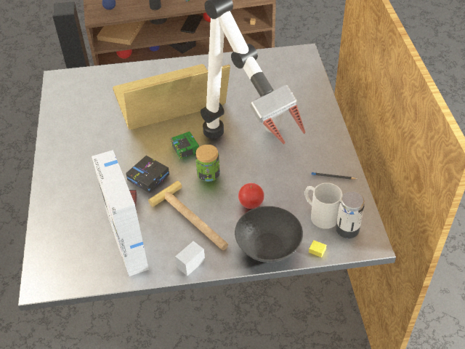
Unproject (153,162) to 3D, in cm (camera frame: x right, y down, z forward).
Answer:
(-24.7, -3.8, 197.9)

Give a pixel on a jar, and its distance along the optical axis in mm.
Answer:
(208, 163), 1901 mm

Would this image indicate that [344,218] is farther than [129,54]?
No

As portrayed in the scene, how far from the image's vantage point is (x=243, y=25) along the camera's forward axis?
3.06 m

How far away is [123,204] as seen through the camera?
1.54 meters

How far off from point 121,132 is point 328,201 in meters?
0.74

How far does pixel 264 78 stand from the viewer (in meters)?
1.79

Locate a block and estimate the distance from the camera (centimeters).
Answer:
[317,249], 175.9 centimeters

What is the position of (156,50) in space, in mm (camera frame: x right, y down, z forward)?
(-382, -623, 3176)

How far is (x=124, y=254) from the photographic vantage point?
1659 millimetres

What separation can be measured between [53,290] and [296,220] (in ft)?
2.28

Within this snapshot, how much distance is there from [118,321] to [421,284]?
1.33m

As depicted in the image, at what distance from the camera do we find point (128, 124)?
2099mm

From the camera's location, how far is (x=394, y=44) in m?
1.87

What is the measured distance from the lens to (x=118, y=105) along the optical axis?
2.22m

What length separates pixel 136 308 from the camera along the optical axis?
2.69 m

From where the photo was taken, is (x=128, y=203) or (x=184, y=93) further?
(x=184, y=93)

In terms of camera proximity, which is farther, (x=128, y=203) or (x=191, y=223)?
(x=191, y=223)

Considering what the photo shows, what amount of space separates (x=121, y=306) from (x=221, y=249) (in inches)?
42.62
